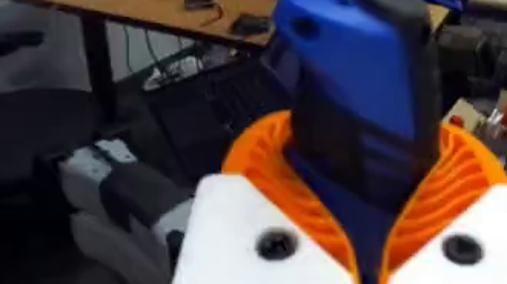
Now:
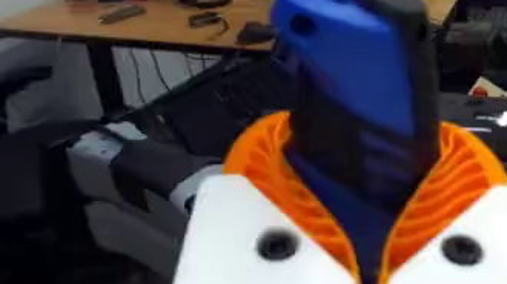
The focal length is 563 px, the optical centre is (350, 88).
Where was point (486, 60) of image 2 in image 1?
[473, 67]
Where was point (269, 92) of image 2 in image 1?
[256, 98]
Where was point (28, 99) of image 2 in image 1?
[16, 60]
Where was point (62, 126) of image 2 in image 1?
[48, 94]
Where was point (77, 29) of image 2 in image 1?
out of view
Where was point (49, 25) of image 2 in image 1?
out of view
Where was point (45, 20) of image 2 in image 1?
out of view
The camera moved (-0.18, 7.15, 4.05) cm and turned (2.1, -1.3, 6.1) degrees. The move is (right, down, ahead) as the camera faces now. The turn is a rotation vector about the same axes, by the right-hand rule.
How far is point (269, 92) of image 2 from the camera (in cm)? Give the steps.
In image 1: (256, 98)
Lens distortion: small
With the camera's turn undone = (256, 98) rotated by (-2.1, 1.3, -6.1) degrees = (272, 128)
Parallax in y = 128 - 92 = 36 px
Pixels from centre = 128 - 88 = 40 px
Depth = (focal length × move down - pixels from centre × move ahead) / parallax = (563 × 7.15 - 40 × 4.05) / 36 = (4025.45 - 162) / 36 = 3863.45 / 36 = 107.3 cm
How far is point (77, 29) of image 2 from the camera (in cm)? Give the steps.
In image 1: out of view, so can't triangulate
Depth by eye ≈ 204.2 cm
